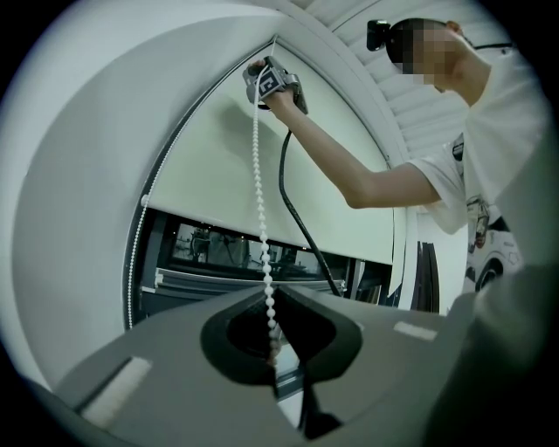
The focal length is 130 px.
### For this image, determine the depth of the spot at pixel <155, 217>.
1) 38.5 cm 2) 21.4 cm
2

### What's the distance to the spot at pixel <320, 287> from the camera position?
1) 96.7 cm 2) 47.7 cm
2

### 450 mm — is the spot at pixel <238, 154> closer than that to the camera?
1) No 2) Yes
2

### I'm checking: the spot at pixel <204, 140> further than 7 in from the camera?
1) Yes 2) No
1

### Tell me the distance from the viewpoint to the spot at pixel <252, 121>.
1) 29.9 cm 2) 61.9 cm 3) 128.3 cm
1

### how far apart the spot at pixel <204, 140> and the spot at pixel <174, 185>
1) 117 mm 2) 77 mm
1

